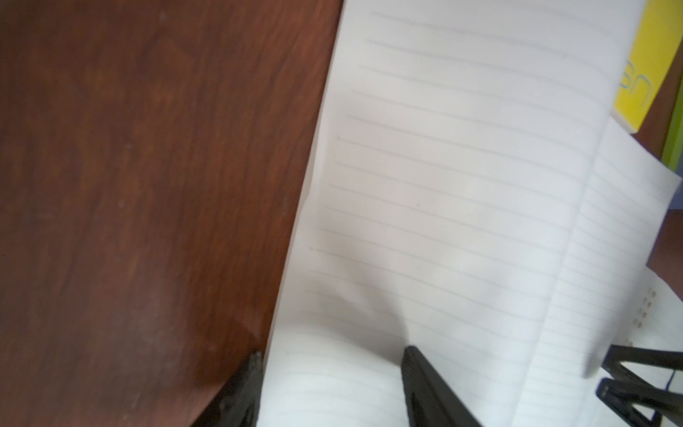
Prompt: Quick one: depth of the surface at (370, 194)?
(a) 4.2 centimetres (b) 9.0 centimetres
Response: (b) 9.0 centimetres

Prompt: Between the surface at (370, 194) and the surface at (501, 15), what's the distance?
(a) 14.9 centimetres (b) 6.9 centimetres (c) 32.1 centimetres
Response: (b) 6.9 centimetres

Prompt: The surface at (322, 160) closer than 6 centimetres to the lens?
(a) Yes (b) No
Response: (b) No

Prompt: What depth would a depth sensor at the camera report for the surface at (127, 40)?
(a) 4.6 centimetres (b) 6.7 centimetres
Response: (b) 6.7 centimetres

